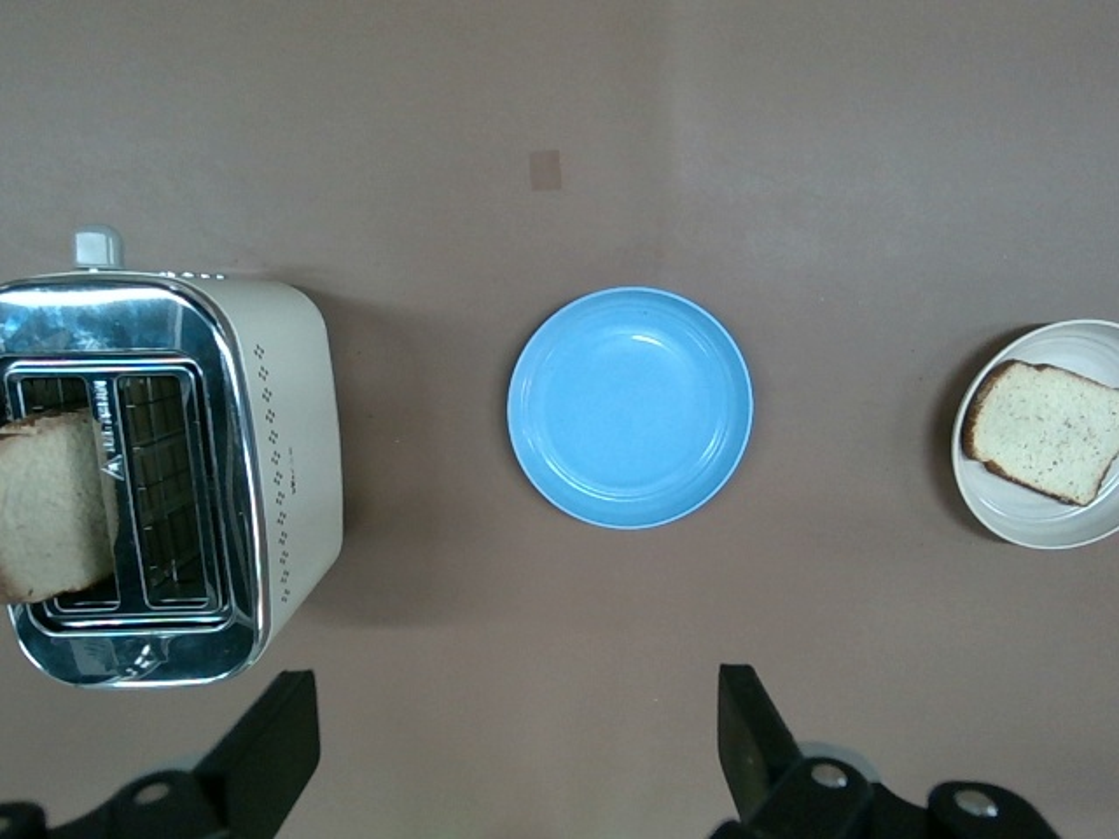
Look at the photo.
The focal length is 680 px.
<question>If this photo were placed immediately to the right of another photo, would the toaster be closer to the join than to this photo's outer edge?
A: yes
B: no</question>
<answer>A</answer>
<question>Which direction, right or left, would a camera pan that heads away from the toaster?
A: right
B: left</question>
<answer>A</answer>
